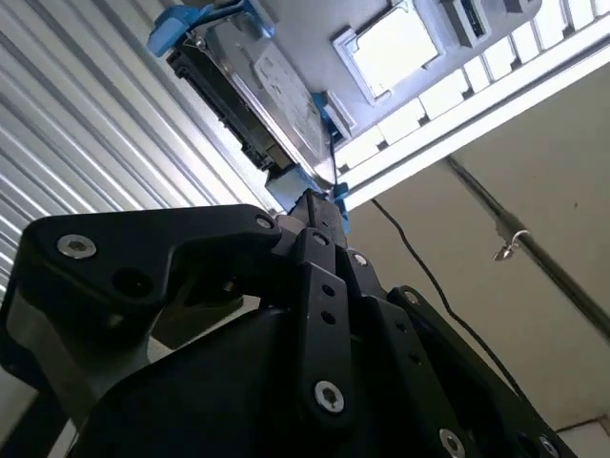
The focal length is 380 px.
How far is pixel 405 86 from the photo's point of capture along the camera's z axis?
0.293m

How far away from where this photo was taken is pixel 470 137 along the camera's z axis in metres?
0.323

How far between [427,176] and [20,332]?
1.247m

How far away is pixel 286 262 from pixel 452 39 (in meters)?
0.248

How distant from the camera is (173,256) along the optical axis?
0.084m

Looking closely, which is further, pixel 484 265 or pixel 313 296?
pixel 484 265

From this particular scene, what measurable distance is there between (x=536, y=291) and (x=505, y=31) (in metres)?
1.249

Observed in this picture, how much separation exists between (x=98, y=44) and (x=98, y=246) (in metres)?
0.280

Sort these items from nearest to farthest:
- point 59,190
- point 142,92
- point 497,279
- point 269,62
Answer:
point 269,62
point 142,92
point 59,190
point 497,279

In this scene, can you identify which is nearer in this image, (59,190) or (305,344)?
(305,344)

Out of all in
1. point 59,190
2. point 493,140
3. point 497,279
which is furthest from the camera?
point 497,279

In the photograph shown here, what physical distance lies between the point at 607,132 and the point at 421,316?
1.384 meters

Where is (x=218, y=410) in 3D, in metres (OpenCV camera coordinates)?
(-0.014, 0.030, 0.062)

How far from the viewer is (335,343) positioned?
7.8cm

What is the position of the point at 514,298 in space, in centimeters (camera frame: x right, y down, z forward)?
(74.9, 25.2, 133.0)

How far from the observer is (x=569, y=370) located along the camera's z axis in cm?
147.1

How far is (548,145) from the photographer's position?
3.784ft

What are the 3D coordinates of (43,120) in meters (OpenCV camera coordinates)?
(-0.220, -0.090, 0.316)

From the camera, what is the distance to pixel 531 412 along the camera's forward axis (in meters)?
0.088

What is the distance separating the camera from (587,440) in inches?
60.93

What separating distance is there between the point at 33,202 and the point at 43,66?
0.133 m

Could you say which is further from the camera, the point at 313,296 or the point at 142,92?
the point at 142,92

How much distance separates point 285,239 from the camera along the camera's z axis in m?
0.121
